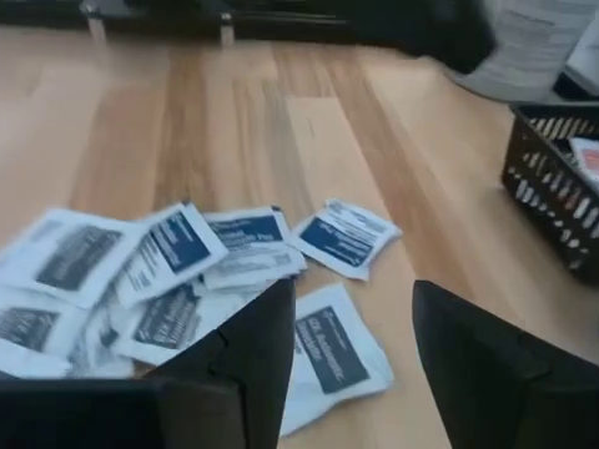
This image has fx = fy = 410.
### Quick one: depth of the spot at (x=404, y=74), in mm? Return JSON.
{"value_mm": 373}

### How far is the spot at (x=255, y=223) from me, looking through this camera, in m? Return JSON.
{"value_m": 0.218}

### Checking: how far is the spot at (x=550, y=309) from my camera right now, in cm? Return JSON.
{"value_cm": 20.0}

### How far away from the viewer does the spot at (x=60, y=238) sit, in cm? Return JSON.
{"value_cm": 19.5}

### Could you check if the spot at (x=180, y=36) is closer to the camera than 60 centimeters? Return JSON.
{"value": true}

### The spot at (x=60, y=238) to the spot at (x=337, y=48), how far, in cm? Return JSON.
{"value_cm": 30.9}

